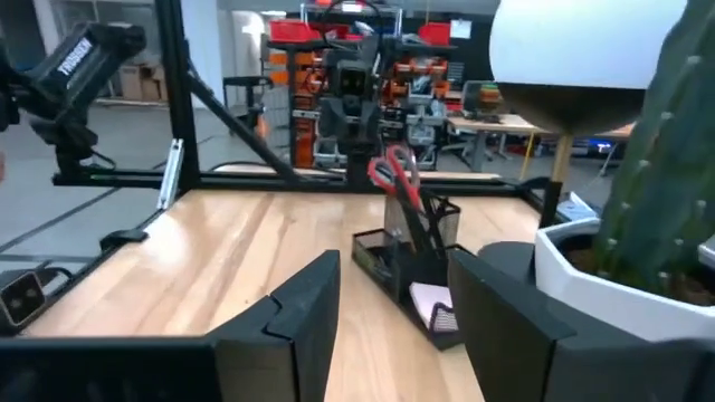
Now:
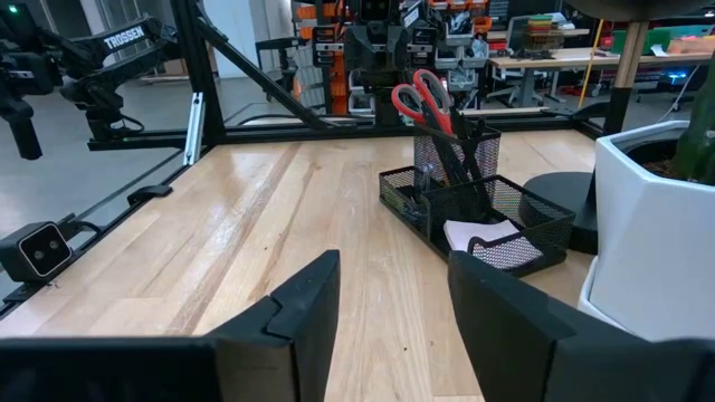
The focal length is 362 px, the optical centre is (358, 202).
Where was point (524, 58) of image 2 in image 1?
[477, 120]
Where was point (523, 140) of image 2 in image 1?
[477, 205]
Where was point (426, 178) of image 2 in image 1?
[394, 241]
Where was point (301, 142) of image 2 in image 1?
[274, 193]
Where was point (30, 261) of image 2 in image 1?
[7, 310]
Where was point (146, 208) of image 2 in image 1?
[121, 253]
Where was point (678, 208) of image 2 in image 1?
[591, 296]
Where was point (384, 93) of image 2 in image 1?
[354, 154]
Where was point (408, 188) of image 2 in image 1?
[378, 248]
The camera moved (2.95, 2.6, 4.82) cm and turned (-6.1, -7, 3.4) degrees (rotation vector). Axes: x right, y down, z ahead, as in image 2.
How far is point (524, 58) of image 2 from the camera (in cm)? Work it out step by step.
Same point in image 1: (477, 120)
Lens distortion: small
Without the rotation = (477, 120) rotated by (6.1, 7, -3.4) degrees = (526, 64)
Parallax in y = 64 - 58 = 6 px, too small to triangulate
Depth by eye ≈ 220.0 cm
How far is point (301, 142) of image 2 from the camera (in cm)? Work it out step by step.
Same point in image 1: (274, 193)
Lens distortion: small
Without the rotation = (274, 193) rotated by (6.1, 7, -3.4) degrees = (318, 158)
Parallax in x = 318 - 301 = 17 px
Pixels from centre = 318 - 358 = -40 px
Depth = (focal length × move right - pixels from centre × move ahead) / parallax = (362 × 2.95 - (-40) × 4.82) / 17 = (1067.9 - (-192.8)) / 17 = 1260.7 / 17 = 74.2 cm
